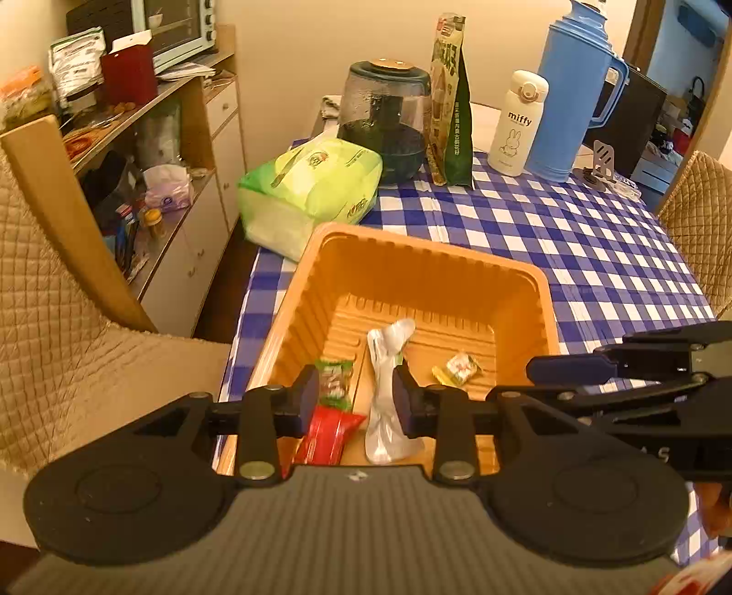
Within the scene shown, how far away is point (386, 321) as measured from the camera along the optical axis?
31.3 centimetres

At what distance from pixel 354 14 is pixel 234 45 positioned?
440 millimetres

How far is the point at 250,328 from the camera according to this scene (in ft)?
0.982

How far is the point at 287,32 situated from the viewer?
0.925 m

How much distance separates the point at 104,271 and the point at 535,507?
0.764m

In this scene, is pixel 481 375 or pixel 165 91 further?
pixel 165 91

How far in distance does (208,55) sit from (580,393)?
1.321 m

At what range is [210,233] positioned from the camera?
42.12 inches

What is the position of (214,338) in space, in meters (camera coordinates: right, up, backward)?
(-0.472, -0.159, -1.057)

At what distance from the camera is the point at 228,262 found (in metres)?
1.258

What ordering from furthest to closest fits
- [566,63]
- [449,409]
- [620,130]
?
[620,130] → [566,63] → [449,409]

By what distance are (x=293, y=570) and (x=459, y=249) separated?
283mm

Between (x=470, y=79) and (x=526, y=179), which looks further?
(x=470, y=79)

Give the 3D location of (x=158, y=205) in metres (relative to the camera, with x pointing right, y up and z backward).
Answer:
(-0.552, 0.233, -0.814)

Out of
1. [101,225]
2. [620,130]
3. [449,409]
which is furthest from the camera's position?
[620,130]

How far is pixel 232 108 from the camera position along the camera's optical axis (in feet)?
3.531

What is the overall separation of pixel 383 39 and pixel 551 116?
77.3 centimetres

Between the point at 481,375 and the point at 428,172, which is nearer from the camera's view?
the point at 481,375

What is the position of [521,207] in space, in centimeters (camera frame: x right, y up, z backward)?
(24.4, 12.3, -45.9)

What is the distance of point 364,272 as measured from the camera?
0.311 meters

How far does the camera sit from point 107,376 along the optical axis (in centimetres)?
55.7

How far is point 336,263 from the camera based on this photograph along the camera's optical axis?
304mm

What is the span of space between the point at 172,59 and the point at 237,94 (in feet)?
1.290
